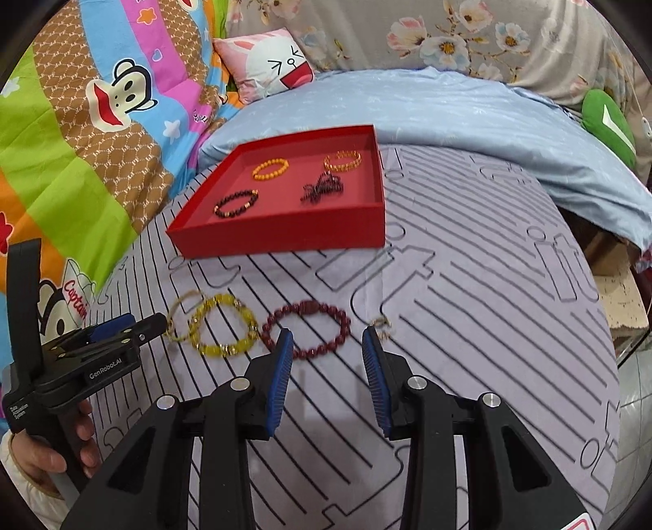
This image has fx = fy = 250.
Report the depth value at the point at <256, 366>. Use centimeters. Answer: Roughly 9.2 cm.
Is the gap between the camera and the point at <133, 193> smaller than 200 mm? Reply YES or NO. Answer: NO.
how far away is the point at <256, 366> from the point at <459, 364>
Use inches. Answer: Roughly 5.5 in.
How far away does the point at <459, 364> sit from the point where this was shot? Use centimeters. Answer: Roughly 15.5 cm.
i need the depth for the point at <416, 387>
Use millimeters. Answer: Roughly 73 mm.
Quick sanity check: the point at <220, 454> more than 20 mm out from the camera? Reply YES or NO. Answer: YES.
